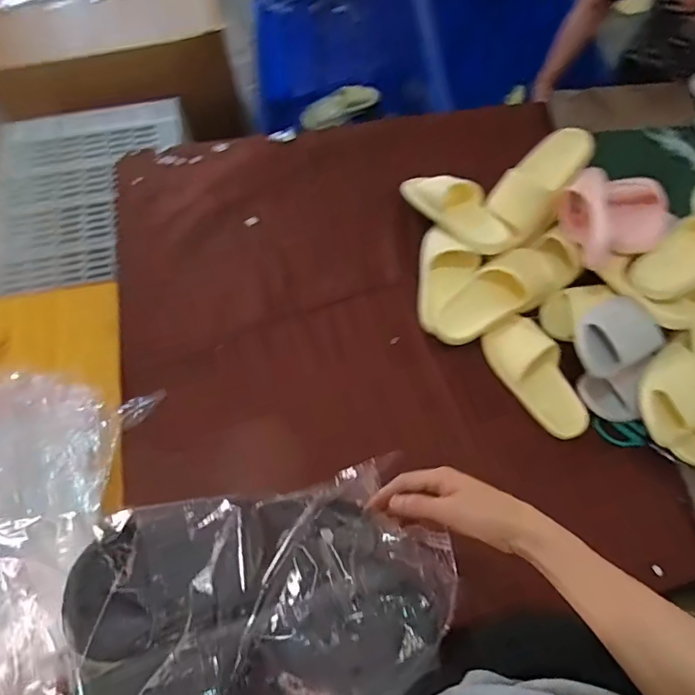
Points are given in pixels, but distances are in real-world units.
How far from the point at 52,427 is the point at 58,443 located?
0.026 m

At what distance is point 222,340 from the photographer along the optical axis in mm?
901

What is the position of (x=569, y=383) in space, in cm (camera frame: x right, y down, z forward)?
(39.4, 6.3, 86.5)

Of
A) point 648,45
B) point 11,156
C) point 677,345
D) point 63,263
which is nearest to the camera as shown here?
point 677,345

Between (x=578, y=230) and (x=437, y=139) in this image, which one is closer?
(x=578, y=230)

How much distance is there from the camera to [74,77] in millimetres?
1228

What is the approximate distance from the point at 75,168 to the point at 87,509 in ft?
2.667

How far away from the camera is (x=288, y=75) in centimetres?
150.0

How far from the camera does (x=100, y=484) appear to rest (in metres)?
0.788

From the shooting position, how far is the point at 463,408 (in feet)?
2.807

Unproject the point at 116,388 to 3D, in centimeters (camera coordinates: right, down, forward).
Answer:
(-42.3, 7.5, 89.3)

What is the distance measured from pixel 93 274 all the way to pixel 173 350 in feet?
1.002

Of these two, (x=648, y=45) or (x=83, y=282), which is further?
(x=648, y=45)

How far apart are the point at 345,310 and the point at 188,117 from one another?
2.864 ft

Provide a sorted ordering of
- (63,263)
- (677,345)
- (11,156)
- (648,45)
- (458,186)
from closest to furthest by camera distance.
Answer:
(677,345) < (458,186) < (63,263) < (11,156) < (648,45)

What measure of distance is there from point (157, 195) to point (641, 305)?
3.054ft

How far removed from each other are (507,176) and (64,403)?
91.2 centimetres

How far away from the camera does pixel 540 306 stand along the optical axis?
0.908 meters

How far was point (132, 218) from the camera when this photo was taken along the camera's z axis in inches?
37.61

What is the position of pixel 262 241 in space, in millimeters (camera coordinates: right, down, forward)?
(-169, -212, 971)

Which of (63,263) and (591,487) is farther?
(63,263)

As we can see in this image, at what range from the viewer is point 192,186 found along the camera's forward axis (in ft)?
3.304

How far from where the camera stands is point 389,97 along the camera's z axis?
1.759 metres
